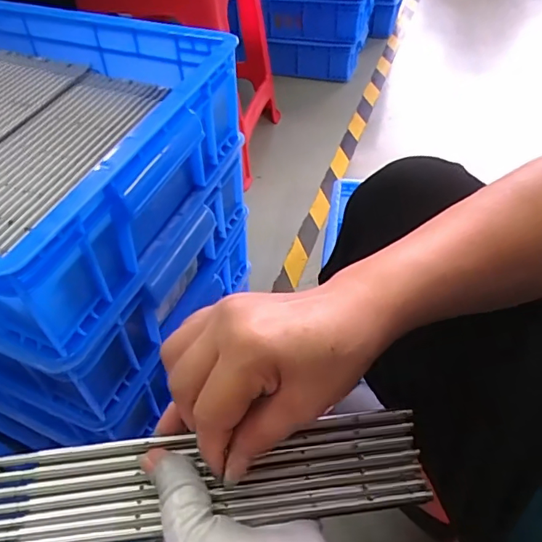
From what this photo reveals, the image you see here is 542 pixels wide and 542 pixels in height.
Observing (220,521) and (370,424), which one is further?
(370,424)

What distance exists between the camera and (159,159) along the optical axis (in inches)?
14.36

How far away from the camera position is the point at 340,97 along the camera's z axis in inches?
52.04

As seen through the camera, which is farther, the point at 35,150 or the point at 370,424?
the point at 35,150

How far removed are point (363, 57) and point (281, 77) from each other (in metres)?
0.241

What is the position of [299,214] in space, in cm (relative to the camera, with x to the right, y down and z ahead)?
(5.9, -12.1, 104.0)

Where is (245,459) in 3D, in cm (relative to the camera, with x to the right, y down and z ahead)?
(-1.4, 10.0, 26.3)

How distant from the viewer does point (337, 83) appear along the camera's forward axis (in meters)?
1.341

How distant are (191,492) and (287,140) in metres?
1.042

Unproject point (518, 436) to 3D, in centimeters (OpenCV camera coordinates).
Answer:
(18.9, 12.6, 38.8)

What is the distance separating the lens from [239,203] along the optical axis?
1.847ft

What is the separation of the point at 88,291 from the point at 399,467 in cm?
24.0

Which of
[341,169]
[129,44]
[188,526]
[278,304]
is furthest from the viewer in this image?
[341,169]

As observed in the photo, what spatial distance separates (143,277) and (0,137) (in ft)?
0.611

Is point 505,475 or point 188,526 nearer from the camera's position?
point 188,526

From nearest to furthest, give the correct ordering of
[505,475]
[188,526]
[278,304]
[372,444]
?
[188,526] → [278,304] → [372,444] → [505,475]

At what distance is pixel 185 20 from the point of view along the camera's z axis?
0.879 m

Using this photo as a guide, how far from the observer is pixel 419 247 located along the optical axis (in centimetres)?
31.2

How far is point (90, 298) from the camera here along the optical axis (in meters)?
0.354

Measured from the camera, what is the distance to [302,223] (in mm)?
1032

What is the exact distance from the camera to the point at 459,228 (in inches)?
12.47

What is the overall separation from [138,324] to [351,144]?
0.886 meters

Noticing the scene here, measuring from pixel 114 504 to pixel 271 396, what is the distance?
0.108 metres
